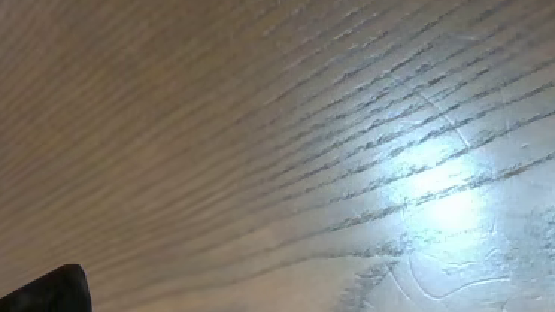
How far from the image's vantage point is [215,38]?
0.563ft

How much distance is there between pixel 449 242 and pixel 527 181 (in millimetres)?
37

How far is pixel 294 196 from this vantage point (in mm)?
191

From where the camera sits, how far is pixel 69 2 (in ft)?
0.61

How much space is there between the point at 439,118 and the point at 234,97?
7.4 centimetres

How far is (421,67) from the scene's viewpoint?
0.15m

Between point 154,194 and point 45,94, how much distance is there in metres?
0.06

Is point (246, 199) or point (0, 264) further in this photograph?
point (0, 264)

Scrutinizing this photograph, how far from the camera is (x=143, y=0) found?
0.17 m

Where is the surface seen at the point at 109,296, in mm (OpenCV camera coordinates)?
(-85, 72, 263)

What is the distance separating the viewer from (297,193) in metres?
0.19

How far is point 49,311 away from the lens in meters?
0.09

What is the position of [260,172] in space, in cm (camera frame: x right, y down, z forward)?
(-0.6, 0.6, 19.2)

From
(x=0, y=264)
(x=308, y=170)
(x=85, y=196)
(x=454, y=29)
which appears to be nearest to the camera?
(x=454, y=29)

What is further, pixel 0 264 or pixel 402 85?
pixel 0 264

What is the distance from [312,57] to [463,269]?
9.7 cm

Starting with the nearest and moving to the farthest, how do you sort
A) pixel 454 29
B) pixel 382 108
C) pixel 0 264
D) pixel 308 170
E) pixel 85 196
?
pixel 454 29
pixel 382 108
pixel 308 170
pixel 85 196
pixel 0 264

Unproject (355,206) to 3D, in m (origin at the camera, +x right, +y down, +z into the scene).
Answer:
(0.030, 0.019, 0.183)

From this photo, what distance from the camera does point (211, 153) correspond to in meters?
0.20

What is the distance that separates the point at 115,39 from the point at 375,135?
104 mm

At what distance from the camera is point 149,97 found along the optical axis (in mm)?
194

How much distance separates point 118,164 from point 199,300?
7.6 cm

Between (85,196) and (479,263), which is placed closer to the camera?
(479,263)
